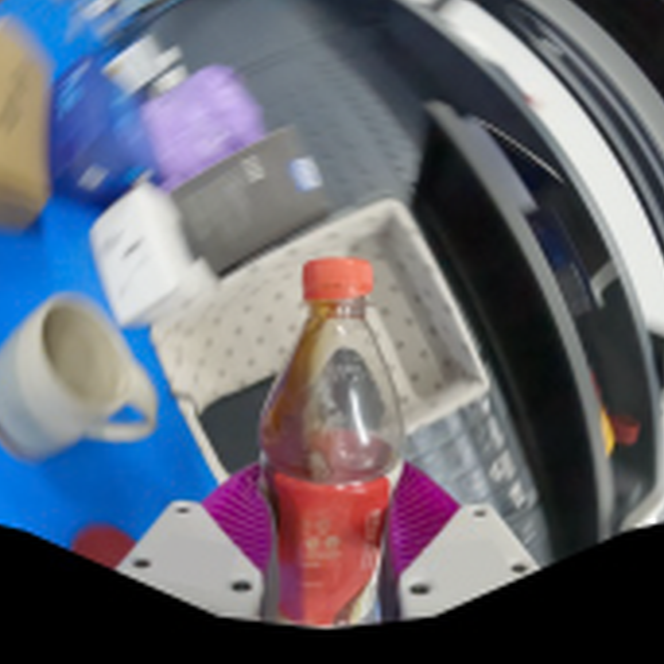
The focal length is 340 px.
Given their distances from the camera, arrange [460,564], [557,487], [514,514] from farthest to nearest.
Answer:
1. [557,487]
2. [514,514]
3. [460,564]

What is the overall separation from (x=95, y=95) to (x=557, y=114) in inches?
33.10

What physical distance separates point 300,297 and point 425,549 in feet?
1.301

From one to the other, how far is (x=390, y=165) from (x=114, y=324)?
1.886ft

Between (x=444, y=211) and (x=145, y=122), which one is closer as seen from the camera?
(x=145, y=122)

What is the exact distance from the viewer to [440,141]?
1.216 feet

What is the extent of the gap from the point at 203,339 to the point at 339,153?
46.3 cm

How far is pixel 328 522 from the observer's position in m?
0.101

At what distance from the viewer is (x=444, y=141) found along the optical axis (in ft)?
1.182

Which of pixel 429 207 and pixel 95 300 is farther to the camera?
pixel 429 207

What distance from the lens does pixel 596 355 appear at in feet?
1.774

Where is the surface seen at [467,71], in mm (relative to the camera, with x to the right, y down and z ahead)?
(265, -497, 464)

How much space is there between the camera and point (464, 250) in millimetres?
515

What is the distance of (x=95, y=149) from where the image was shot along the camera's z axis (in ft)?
0.831

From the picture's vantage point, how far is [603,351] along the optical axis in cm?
50.6

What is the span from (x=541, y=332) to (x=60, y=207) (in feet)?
1.950

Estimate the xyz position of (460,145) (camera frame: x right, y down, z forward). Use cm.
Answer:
(14.8, -21.2, 32.6)

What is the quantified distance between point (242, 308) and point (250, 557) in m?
0.409

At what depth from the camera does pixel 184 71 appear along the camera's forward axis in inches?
27.60

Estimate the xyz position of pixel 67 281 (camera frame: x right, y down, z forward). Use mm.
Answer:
(-268, -49, 262)

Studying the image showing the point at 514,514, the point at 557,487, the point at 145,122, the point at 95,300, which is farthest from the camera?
the point at 557,487

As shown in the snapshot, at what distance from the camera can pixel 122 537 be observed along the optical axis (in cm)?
19.0

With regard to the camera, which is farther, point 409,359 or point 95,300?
point 409,359
